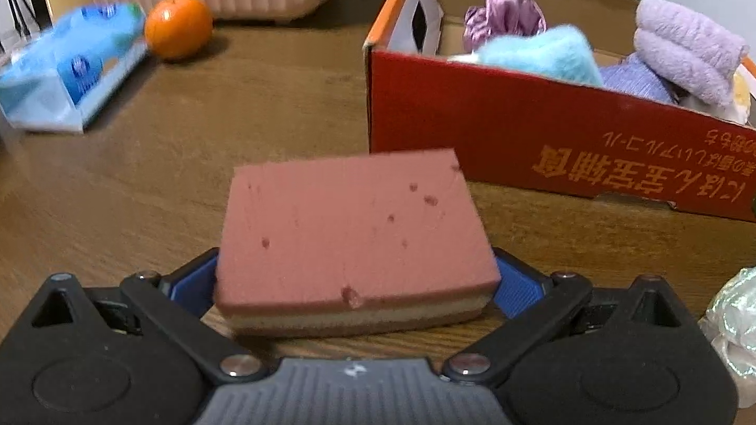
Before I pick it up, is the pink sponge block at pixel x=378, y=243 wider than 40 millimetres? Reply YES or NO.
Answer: YES
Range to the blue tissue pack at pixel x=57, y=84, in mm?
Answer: 219 millimetres
